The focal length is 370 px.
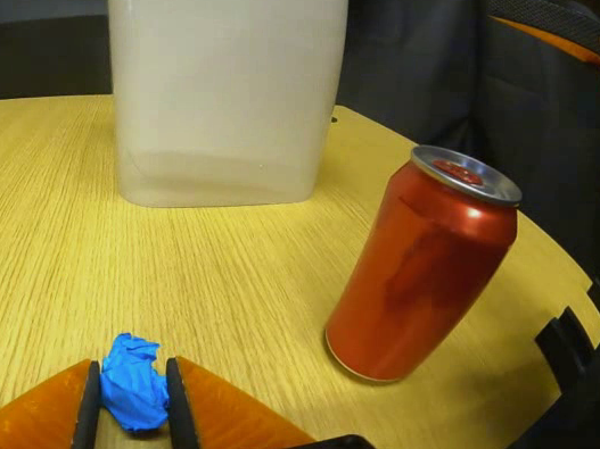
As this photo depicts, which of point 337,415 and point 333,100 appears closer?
point 337,415

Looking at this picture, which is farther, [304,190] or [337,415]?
[304,190]

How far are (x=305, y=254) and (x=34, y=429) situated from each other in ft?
0.690

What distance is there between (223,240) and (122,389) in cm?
15.2

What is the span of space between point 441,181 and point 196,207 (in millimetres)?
205

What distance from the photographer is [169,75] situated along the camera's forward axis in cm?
21.0

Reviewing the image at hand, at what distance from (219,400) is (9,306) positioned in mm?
128

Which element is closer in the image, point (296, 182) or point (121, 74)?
point (121, 74)

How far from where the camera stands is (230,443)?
0.087 metres

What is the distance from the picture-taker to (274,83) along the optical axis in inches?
9.70

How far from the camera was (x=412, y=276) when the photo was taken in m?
0.143

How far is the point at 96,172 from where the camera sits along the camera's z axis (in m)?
0.292

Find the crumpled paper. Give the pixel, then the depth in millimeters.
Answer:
(133, 382), 114 millimeters

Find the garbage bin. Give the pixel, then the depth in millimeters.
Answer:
(222, 44), 212 millimeters

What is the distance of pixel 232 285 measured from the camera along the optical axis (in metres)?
0.213

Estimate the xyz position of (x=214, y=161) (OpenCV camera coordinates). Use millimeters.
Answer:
(-63, -53, 264)

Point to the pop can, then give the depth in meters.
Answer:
(420, 267), 0.140 meters

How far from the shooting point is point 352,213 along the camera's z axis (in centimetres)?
33.2

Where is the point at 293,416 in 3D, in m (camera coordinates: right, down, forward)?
(0.007, 0.098, 0.148)

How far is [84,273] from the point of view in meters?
0.182
